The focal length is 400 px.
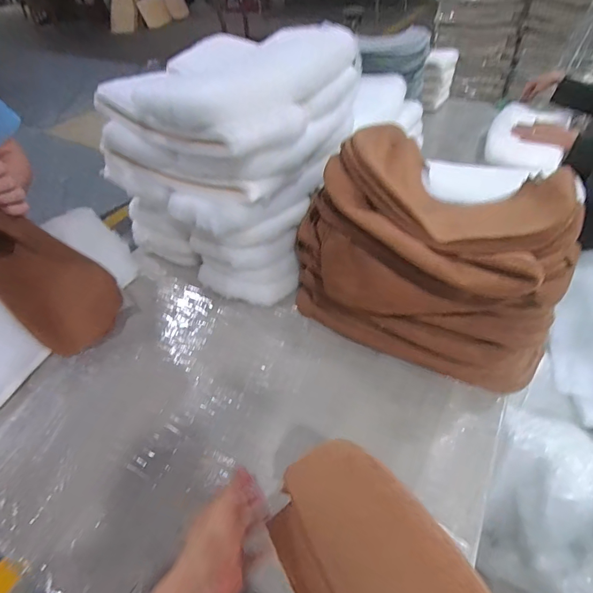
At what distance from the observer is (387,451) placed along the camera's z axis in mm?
675

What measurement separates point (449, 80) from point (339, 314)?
1.302m

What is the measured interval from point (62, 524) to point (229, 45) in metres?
1.040

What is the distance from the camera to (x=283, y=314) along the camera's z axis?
90.6cm

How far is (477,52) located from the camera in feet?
7.499

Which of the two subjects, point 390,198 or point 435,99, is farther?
point 435,99

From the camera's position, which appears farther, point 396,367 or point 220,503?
point 396,367

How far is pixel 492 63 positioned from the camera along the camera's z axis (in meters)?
2.255

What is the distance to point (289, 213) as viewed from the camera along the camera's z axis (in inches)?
34.33

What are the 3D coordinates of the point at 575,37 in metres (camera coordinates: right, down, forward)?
(1.377, -1.276, 1.959)

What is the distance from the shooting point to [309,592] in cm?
49.0

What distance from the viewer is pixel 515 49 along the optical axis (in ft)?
7.053

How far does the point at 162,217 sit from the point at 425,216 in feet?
1.980

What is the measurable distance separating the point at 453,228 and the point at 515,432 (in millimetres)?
577

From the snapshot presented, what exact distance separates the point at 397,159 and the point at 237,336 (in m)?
0.494

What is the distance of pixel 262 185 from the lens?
0.754 metres

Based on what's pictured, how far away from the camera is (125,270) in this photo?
1.018 m

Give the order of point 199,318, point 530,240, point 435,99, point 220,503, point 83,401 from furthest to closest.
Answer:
1. point 435,99
2. point 199,318
3. point 83,401
4. point 530,240
5. point 220,503

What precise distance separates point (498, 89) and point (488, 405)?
226.5 cm

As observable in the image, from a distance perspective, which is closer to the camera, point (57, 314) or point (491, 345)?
point (491, 345)

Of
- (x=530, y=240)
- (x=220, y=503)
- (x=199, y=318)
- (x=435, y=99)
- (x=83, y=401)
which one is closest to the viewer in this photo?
(x=220, y=503)

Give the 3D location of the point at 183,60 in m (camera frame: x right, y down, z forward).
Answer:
(-0.270, -0.561, 0.945)

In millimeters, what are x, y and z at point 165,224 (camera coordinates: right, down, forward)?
(-322, -177, 974)
